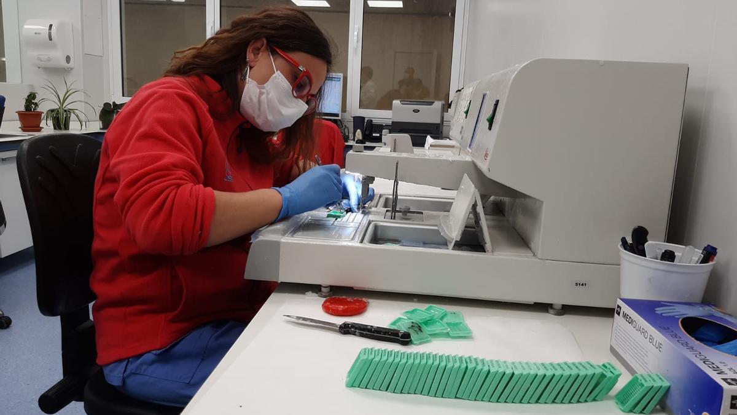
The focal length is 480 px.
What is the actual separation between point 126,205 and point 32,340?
69.7 inches

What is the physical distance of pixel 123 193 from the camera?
0.84 meters

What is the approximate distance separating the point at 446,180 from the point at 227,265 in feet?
1.73

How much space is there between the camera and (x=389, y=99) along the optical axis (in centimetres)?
461

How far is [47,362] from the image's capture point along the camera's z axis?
1967mm

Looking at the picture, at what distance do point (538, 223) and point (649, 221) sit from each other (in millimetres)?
192

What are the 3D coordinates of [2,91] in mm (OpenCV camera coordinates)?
(-2576, -813, 3400)

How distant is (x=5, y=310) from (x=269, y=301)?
2.22 metres

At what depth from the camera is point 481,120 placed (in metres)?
1.06

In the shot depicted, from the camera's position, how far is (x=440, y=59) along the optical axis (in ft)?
14.8

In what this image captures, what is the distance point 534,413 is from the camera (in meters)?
0.62

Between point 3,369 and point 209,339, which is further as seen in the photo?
point 3,369

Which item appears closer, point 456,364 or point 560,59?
point 456,364

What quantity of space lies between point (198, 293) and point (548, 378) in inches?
26.9

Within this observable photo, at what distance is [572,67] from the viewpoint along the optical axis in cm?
84

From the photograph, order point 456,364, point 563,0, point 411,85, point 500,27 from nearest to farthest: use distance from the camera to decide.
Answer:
1. point 456,364
2. point 563,0
3. point 500,27
4. point 411,85

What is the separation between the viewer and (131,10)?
4.57m

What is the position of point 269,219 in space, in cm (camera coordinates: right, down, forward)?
(-20, 2, 99)

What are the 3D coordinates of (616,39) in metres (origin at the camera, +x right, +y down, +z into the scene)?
(0.59, -0.40, 1.15)

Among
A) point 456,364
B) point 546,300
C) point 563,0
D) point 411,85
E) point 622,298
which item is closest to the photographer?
point 456,364

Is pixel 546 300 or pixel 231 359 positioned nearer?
pixel 231 359

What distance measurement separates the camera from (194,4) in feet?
14.9

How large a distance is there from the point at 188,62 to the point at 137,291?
1.72ft
